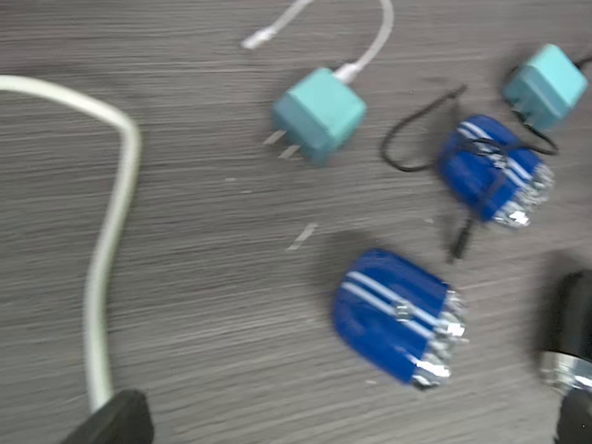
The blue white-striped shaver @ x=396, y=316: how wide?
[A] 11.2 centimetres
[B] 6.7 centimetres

B

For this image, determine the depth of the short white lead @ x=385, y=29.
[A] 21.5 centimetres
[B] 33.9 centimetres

B

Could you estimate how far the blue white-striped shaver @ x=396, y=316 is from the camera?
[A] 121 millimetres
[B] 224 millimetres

B

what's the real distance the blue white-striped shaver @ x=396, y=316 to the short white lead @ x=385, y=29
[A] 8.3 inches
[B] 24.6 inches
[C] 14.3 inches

A

